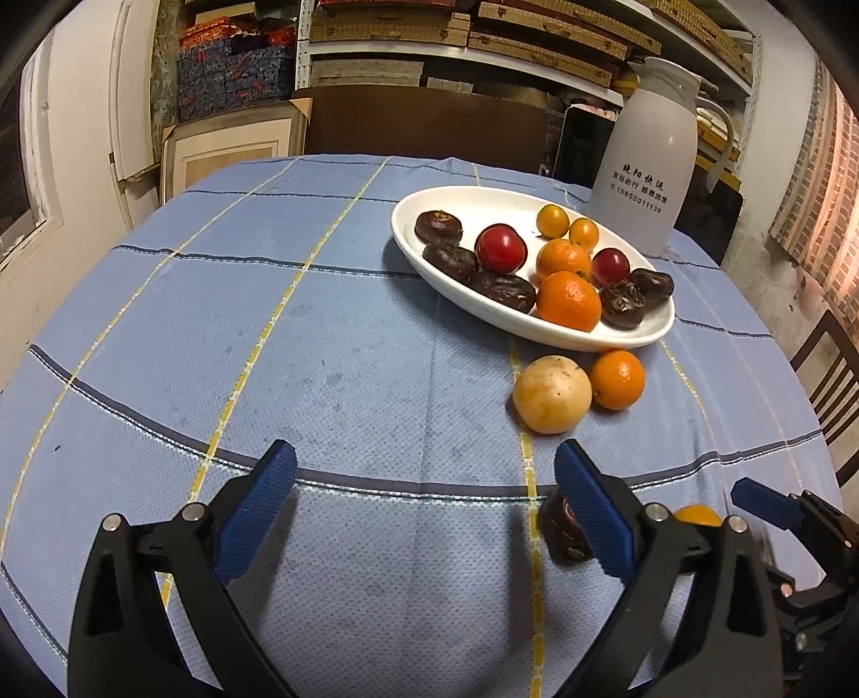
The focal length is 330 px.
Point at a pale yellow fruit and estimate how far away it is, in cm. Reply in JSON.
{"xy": [553, 391], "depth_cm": 15.1}
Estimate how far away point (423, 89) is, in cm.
85.1
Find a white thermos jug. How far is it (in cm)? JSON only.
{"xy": [648, 161], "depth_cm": 30.1}
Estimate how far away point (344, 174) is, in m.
0.435
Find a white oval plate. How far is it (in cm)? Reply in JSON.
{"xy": [481, 206], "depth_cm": 33.7}
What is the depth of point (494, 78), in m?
0.864
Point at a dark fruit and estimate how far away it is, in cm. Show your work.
Location: (457, 262)
Endpoints: (426, 245), (475, 272)
Apparent size = sqrt((475 - 426)^2 + (272 - 245)^2) = 56 px
True size ≈ 3.8 cm
Distance from the camera = focal length * true size / apparent size = 330 * 3.8 / 56 = 22.4 cm
